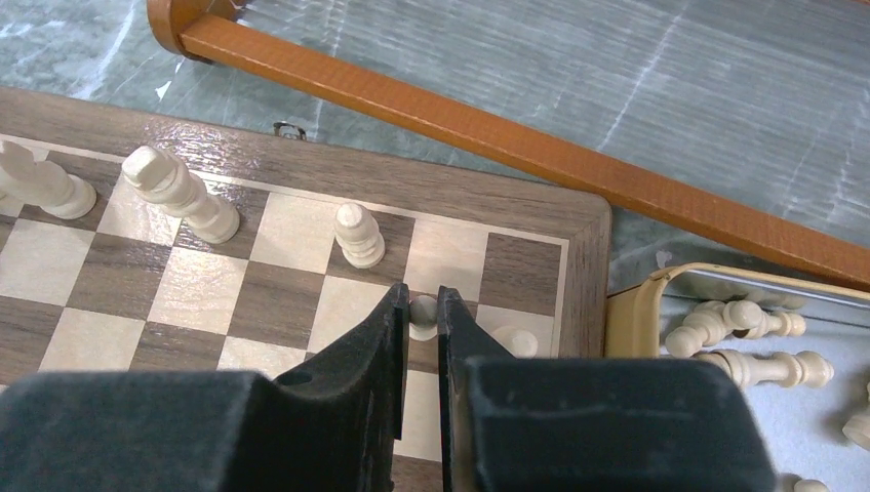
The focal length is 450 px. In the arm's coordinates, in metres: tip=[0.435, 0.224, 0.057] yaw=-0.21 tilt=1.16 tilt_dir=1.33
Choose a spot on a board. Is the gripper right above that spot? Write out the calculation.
Board: at (131, 297)
Going straight down, the gripper lands at: (425, 300)
Gap right in the image ≈ -0.111 m
Gap up in the image ≈ 0.004 m
Image right, in the arm's axes = (cos(yaw), sin(yaw)) = (cos(-0.21), sin(-0.21)) = (0.978, -0.208)
Image up, in the arm's axes = (-sin(yaw), cos(yaw)) = (0.208, 0.978)
Move = gap right * image right + gap up * image up = -0.111 * (0.978, -0.208) + 0.004 * (0.208, 0.978) = (-0.108, 0.027) m
Goal = tip + move = (0.435, 0.224) + (-0.108, 0.027) = (0.327, 0.251) m
Length of the move = sqrt((-0.108)^2 + 0.027^2) = 0.111 m
Lined up (within 0.02 m)? 0.111 >= 0.02, so no
